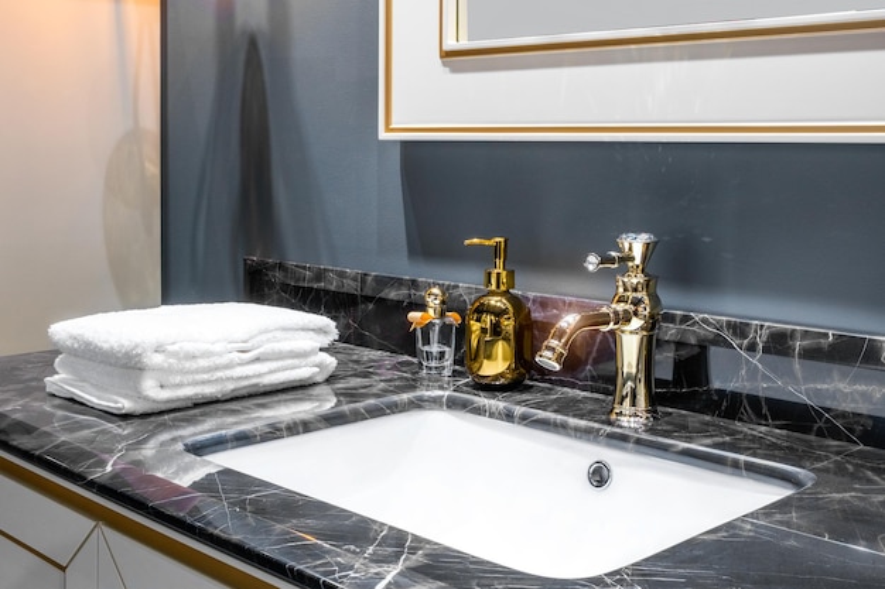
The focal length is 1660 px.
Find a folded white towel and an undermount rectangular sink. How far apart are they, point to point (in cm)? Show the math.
Folded white towel: pixel (190, 391), depth ≈ 177.9 cm
Undermount rectangular sink: pixel (509, 478), depth ≈ 177.1 cm
Gap across the image ≈ 35.3 cm
Depth gap = 177.9 - 177.1 = 0.8 cm
Total distance = √(gap across the image² + depth gap²) = √(35.3² + 0.8²) = 35.3 cm
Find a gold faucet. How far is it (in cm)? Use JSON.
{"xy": [626, 328], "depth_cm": 171.1}
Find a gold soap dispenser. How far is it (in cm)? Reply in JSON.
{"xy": [498, 326], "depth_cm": 184.4}
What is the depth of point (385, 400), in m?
1.832
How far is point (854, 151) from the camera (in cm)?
164.2
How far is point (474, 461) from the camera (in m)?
1.808
